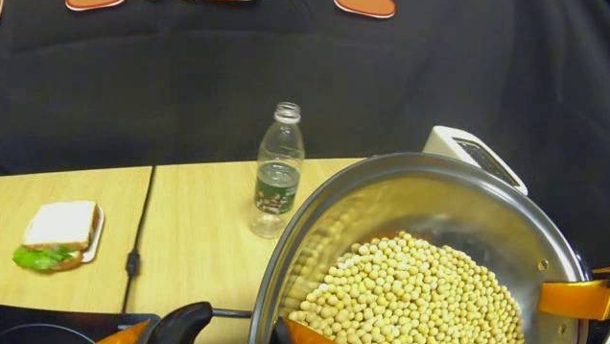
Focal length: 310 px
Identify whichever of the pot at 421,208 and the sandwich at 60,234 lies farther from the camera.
sandwich
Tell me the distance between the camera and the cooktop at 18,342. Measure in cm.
14.6
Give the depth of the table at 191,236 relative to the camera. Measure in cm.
40.3
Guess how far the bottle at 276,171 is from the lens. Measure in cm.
37.8
